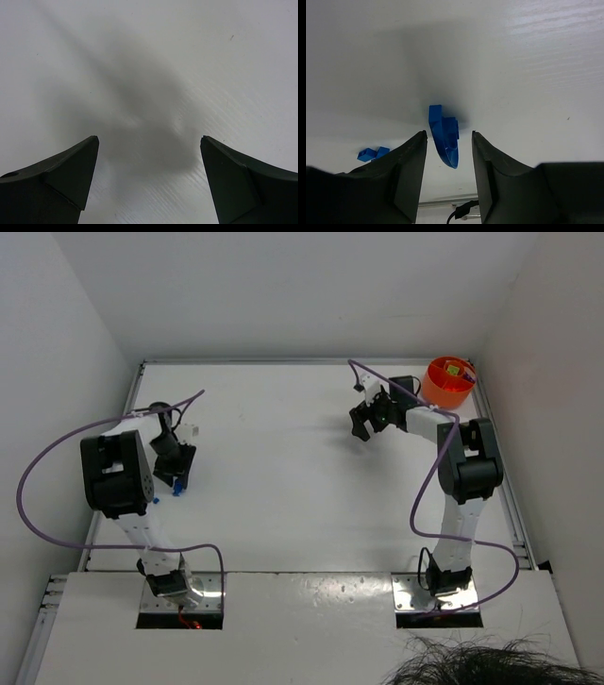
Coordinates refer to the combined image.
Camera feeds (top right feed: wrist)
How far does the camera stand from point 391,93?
5.00 inches

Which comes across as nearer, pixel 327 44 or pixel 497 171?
pixel 497 171

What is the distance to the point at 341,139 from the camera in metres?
0.169

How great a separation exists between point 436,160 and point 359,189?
0.162 m

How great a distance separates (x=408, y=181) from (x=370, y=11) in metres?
0.088

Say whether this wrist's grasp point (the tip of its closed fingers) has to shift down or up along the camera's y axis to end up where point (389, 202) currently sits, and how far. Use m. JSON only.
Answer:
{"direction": "down", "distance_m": 0.017}

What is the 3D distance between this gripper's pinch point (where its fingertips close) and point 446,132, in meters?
0.010

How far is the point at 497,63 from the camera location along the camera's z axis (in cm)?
11.2

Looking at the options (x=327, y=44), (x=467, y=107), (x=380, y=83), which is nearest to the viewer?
(x=327, y=44)

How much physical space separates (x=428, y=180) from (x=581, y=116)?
20.1 centimetres

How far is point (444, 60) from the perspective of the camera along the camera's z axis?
4.28 inches

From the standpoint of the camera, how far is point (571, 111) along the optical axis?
0.150m

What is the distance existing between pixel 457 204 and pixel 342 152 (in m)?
0.234

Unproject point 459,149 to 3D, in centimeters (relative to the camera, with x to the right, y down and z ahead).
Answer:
(0.3, 3.8, 19.0)

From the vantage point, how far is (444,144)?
0.132 metres

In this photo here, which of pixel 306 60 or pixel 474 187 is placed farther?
pixel 474 187

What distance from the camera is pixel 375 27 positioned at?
0.092 m

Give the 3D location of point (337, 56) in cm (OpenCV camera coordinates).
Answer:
(-6.9, -3.2, 10.4)

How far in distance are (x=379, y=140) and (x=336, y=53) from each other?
9.2cm

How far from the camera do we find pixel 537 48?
0.345ft

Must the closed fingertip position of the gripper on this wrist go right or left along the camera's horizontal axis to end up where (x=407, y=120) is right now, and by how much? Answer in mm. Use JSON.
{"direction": "left", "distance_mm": 34}

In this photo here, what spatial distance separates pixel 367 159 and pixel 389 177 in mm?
134

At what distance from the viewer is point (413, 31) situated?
0.095m

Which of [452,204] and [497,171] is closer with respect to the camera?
[497,171]

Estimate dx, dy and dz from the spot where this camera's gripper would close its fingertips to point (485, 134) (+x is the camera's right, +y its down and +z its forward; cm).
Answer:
(3.3, 0.3, 2.3)

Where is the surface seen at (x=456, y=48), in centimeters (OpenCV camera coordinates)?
(0.0, -3.6, 10.3)

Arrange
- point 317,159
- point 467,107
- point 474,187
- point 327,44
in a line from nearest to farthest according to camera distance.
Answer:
point 327,44 → point 467,107 → point 317,159 → point 474,187
